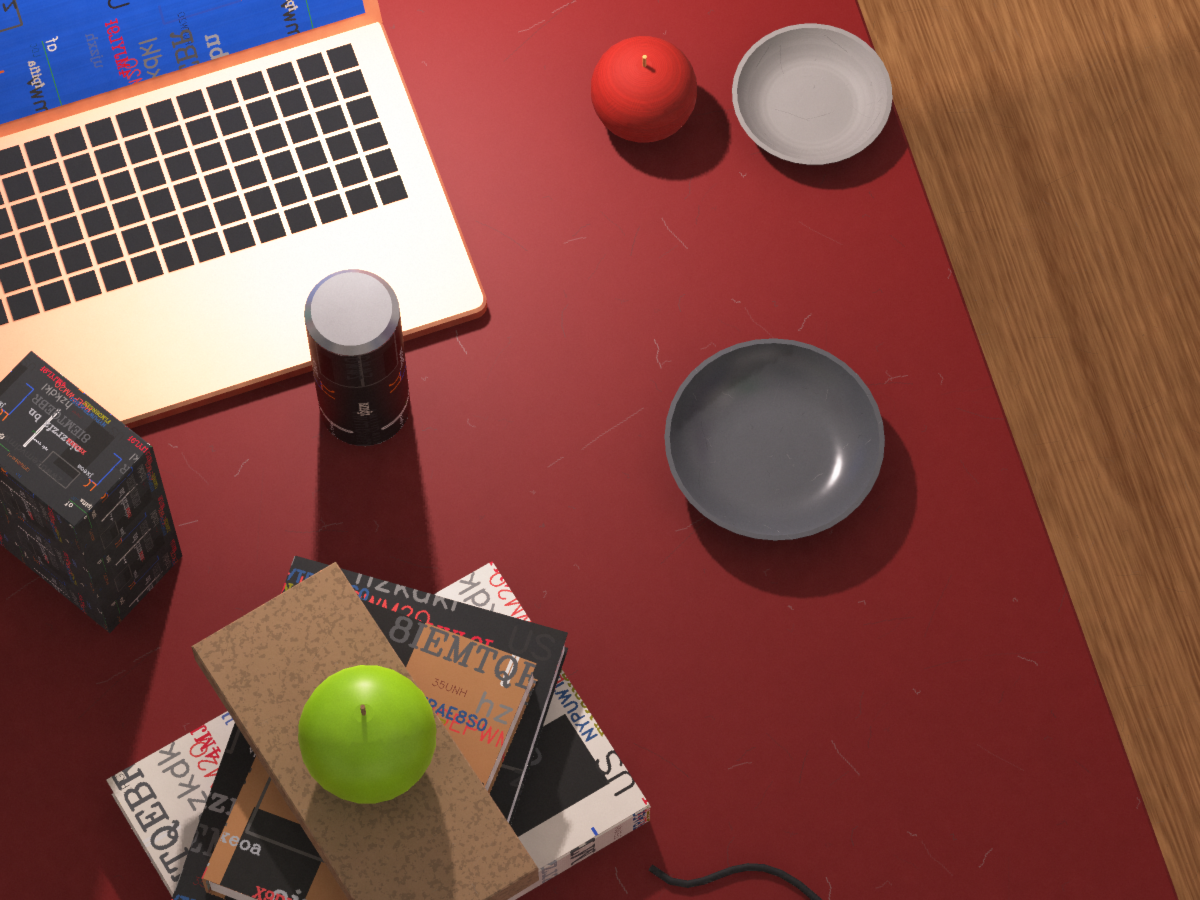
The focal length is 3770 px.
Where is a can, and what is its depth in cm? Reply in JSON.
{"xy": [358, 356], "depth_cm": 207.4}
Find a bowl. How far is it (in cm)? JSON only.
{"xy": [774, 439], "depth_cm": 218.9}
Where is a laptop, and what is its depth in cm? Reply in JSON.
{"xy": [207, 192], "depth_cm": 224.4}
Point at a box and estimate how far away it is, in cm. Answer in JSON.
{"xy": [353, 839], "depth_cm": 199.0}
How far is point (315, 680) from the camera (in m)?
2.02
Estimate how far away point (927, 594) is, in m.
2.15
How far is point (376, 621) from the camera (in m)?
2.06
